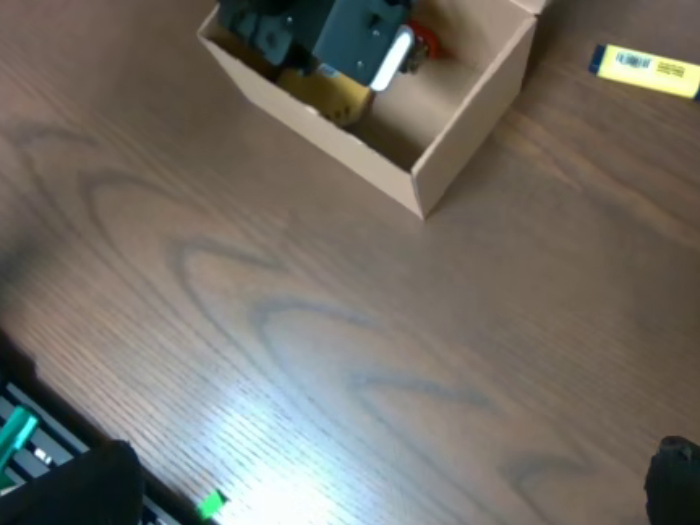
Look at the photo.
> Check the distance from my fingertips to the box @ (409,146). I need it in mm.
Measured at the fingertips, my distance to the box @ (409,146) is 375 millimeters.
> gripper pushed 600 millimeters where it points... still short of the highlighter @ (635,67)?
no
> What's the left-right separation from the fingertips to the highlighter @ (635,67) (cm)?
The lateral move that lines the hand up with the highlighter @ (635,67) is 19.2 centimeters right.
